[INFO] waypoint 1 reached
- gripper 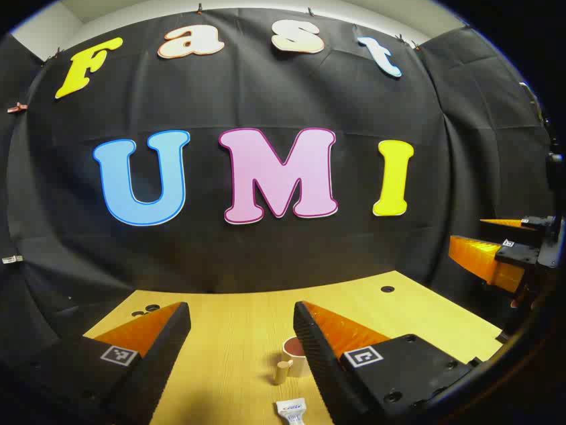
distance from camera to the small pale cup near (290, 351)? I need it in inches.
13.4
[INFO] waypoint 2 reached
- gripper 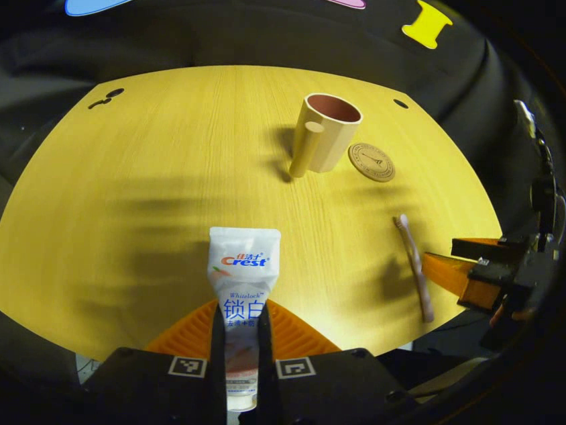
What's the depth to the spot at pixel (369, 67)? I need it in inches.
19.3
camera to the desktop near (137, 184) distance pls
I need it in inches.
9.7
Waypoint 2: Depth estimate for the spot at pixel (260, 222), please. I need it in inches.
10.2
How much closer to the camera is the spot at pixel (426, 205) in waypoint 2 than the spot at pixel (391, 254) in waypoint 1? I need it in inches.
16.9
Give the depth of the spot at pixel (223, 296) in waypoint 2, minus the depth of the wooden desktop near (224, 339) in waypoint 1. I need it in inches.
-13.2
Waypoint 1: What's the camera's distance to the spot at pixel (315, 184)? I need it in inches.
25.6
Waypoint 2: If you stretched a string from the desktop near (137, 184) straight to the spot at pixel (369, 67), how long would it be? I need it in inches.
28.5
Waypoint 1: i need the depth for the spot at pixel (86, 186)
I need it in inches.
18.9
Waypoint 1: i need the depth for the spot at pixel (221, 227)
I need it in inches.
24.9
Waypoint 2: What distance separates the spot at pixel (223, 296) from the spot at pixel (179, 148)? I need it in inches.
10.7
